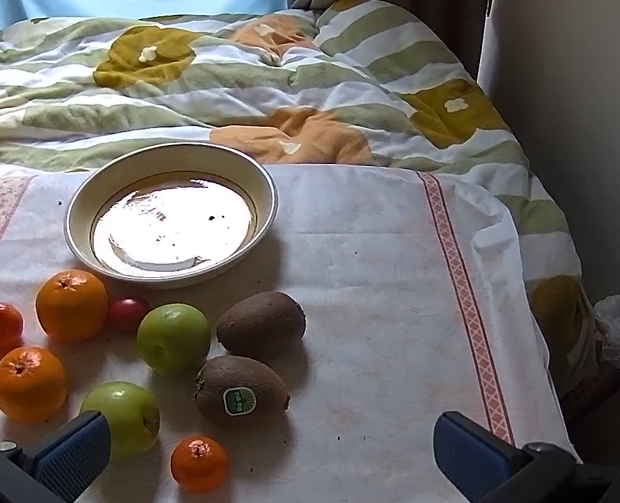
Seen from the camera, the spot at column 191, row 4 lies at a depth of 150.1 centimetres.
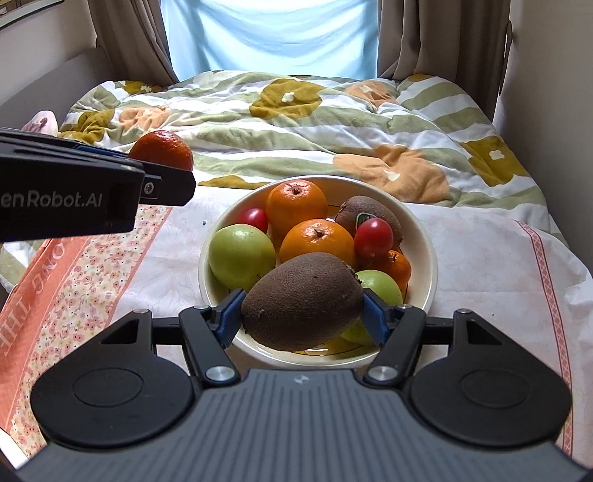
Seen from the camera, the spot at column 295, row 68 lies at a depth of 126.6 centimetres.
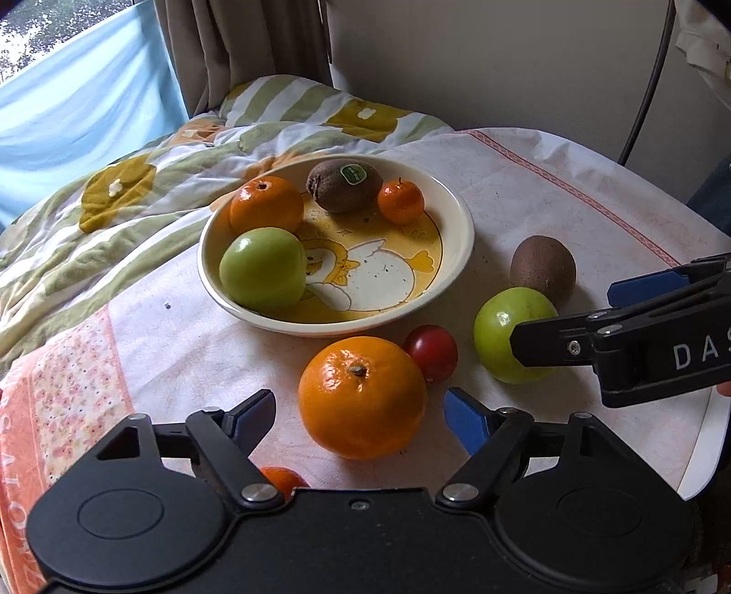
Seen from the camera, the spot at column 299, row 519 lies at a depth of 5.5 centimetres.
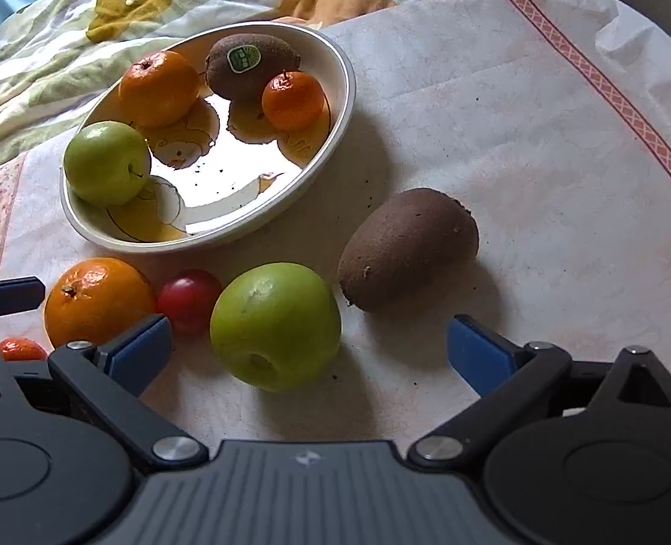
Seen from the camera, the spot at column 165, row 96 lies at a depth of 26.2 centimetres.
